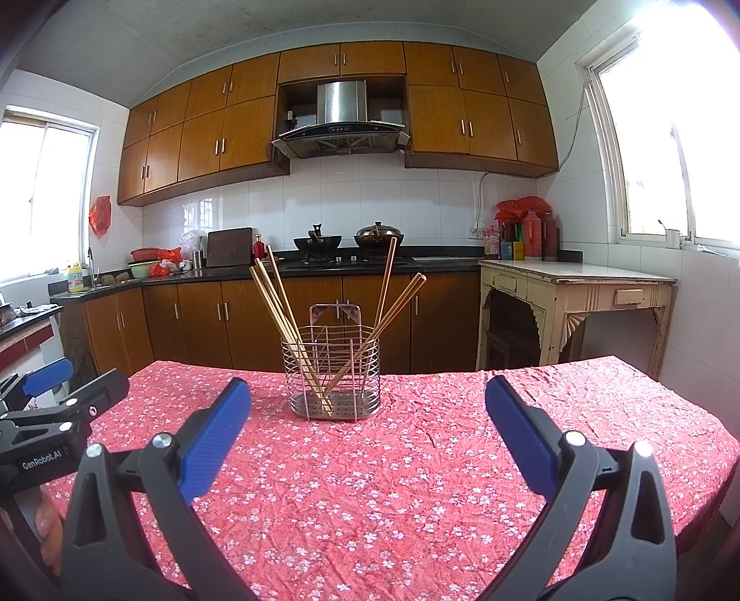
At which pixel can you see any chopsticks, and how far away, in meters?
Answer:
x=278, y=305, 0.4 meters
Range to the surface at x=511, y=218?
Answer:
1.8 meters
In this picture, how far from the camera is the surface at x=128, y=368?
Answer:
1.4 meters
